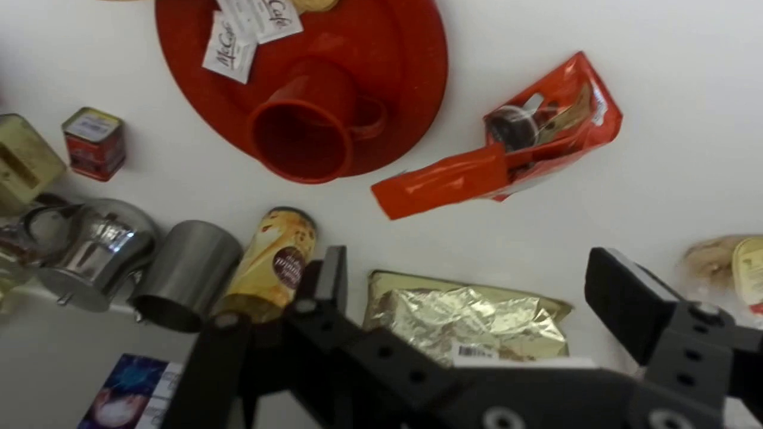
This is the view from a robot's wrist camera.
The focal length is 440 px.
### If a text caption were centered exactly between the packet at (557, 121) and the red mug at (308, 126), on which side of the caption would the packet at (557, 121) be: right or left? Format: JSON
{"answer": "right"}

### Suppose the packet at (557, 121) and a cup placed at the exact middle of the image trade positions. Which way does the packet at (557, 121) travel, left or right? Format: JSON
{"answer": "left"}

